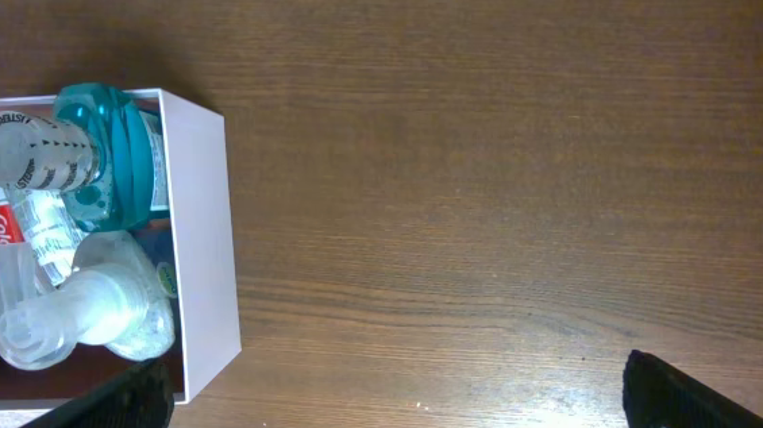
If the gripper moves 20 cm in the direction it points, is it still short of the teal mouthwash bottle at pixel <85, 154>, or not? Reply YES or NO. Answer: NO
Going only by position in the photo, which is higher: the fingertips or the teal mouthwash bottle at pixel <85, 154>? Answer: The teal mouthwash bottle at pixel <85, 154> is higher in the photo.
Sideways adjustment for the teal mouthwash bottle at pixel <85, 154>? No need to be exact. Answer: Laterally, the teal mouthwash bottle at pixel <85, 154> lies away from the gripper tips by 14 cm left.
